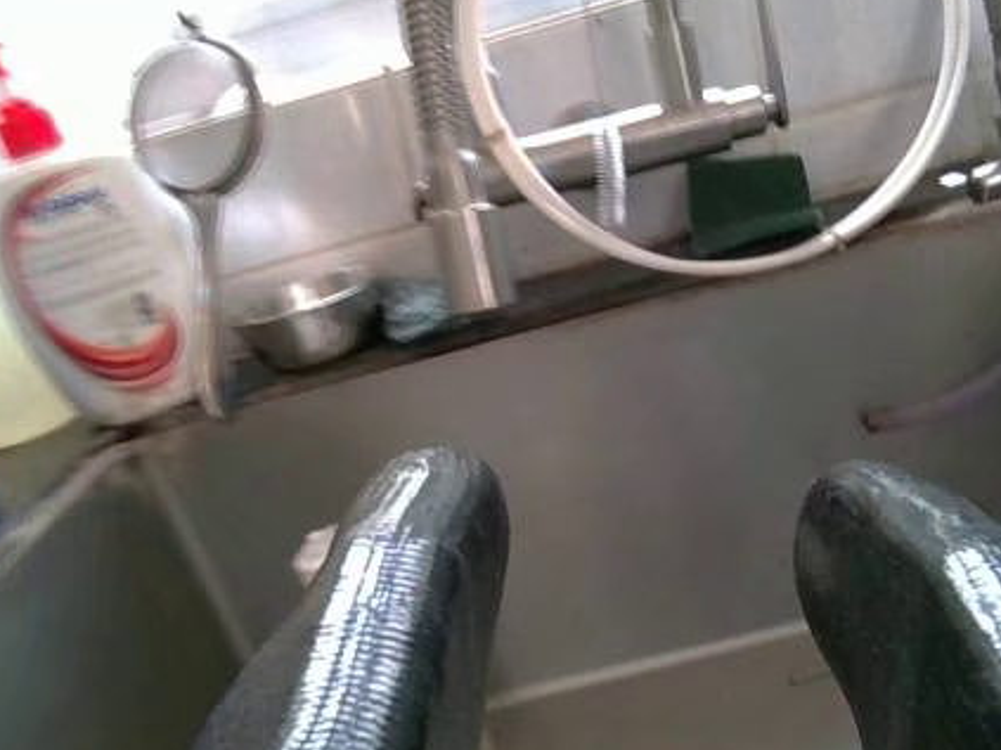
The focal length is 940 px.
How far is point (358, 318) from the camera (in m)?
0.472
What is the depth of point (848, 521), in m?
0.089
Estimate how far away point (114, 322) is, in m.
0.453
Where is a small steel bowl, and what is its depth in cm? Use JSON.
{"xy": [304, 322], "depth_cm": 46.3}
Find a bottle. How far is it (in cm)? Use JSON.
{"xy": [88, 240], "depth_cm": 44.3}
